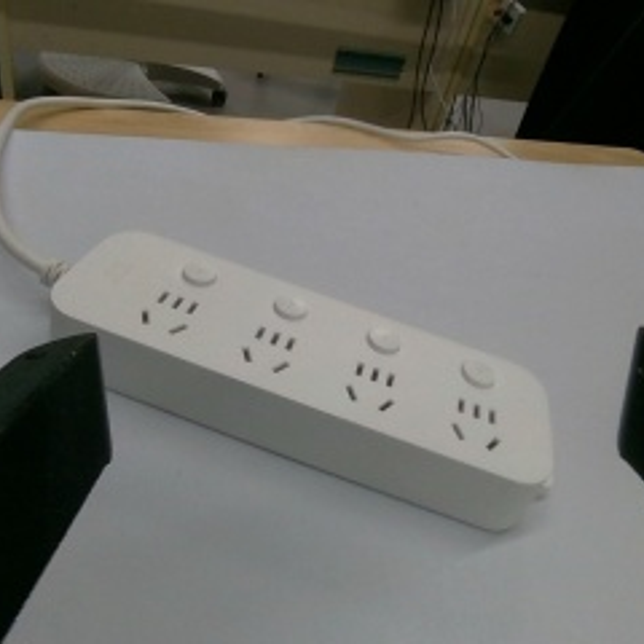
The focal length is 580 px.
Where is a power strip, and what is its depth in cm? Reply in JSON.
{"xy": [409, 411], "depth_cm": 21.8}
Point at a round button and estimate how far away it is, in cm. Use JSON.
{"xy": [478, 374], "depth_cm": 24.1}
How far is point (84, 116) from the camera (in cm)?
45.3
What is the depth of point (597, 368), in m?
0.322
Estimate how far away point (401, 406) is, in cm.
21.9
